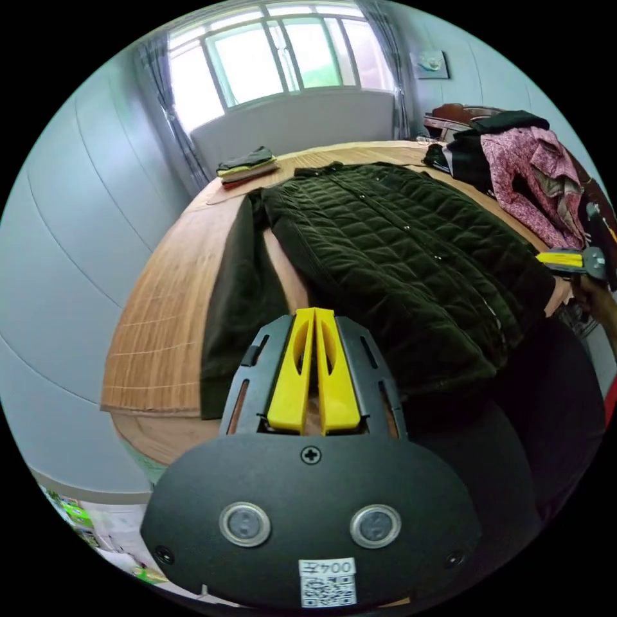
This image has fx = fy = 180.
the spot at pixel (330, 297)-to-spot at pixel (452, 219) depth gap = 2.6 inches
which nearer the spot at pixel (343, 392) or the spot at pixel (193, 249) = The spot at pixel (343, 392)
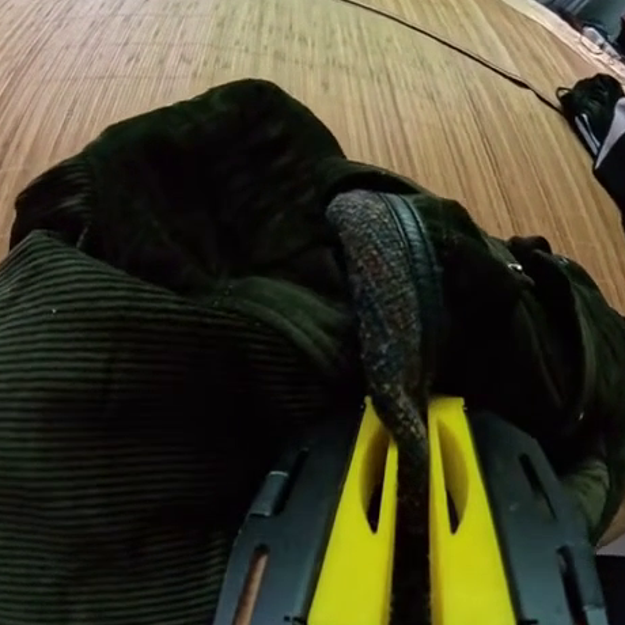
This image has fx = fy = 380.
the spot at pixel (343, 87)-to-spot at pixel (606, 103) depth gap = 8.8 inches
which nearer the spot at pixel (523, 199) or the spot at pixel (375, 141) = The spot at pixel (375, 141)
